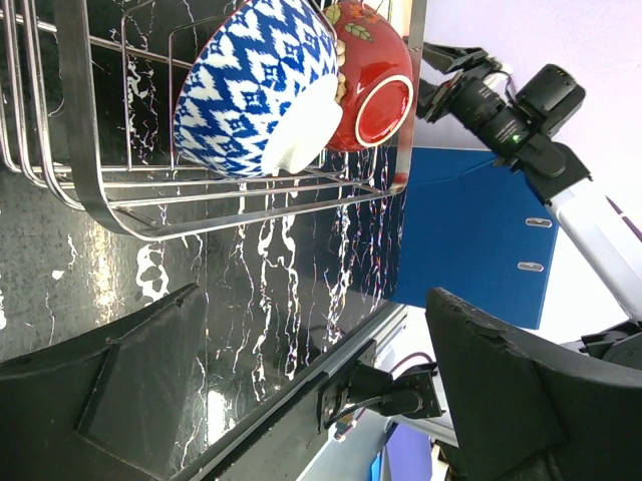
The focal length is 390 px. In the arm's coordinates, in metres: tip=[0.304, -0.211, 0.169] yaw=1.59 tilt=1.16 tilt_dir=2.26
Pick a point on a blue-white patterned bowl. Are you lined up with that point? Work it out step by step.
Blue-white patterned bowl: pixel (255, 102)
Going straight down, the gripper lands at: (77, 240)
Gap right in the picture: about 0.038 m
Gap up in the picture: about 0.074 m
Picture right, in the arm's axes = (cos(yaw), sin(yaw)) = (cos(1.59), sin(1.59)) = (-0.019, 1.000)
Picture up, in the arm's axes = (-sin(yaw), cos(yaw)) = (-1.000, -0.019)
Move = gap right * picture right + gap up * picture up = 0.038 * (-0.019, 1.000) + 0.074 * (-1.000, -0.019) = (-0.075, 0.037) m
Goal = tip + move = (0.304, -0.211) + (-0.075, 0.037) = (0.229, -0.174) m
Length of the move = sqrt((-0.075)^2 + 0.037^2) = 0.084 m
Lined up (within 0.02 m)? 0.084 >= 0.02, so no
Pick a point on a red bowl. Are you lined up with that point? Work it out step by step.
Red bowl: pixel (375, 104)
Going straight down, the gripper lands at: (77, 240)
Gap right in the picture: about 0.165 m
Gap up in the picture: about 0.084 m
Picture right, in the arm's axes = (cos(yaw), sin(yaw)) = (cos(1.59), sin(1.59)) = (-0.019, 1.000)
Picture up, in the arm's axes = (-sin(yaw), cos(yaw)) = (-1.000, -0.019)
Move = gap right * picture right + gap up * picture up = 0.165 * (-0.019, 1.000) + 0.084 * (-1.000, -0.019) = (-0.087, 0.163) m
Goal = tip + move = (0.304, -0.211) + (-0.087, 0.163) = (0.217, -0.048) m
Length of the move = sqrt((-0.087)^2 + 0.163^2) = 0.185 m
Lined up (within 0.02 m)? 0.185 >= 0.02, so no
